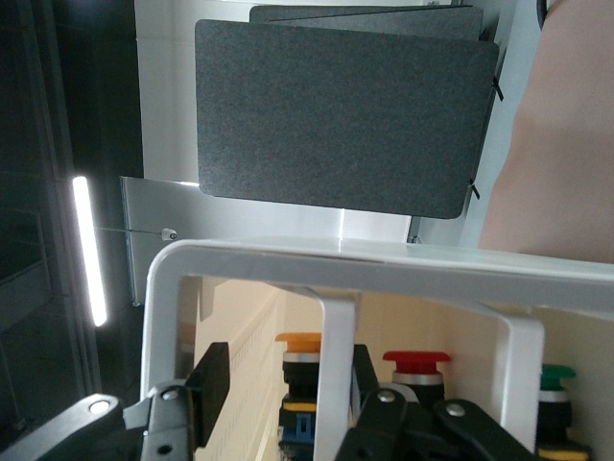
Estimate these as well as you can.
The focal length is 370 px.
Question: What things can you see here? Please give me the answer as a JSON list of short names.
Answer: ["grey panels", "white bin", "push buttons", "black gripper", "light"]

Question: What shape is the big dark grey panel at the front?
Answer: Rectangle with rounded corners

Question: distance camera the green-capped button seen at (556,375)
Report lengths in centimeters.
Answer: 20.1

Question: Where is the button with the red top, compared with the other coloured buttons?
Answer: The red-topped button is between the orange-topped one and the green-topped one.

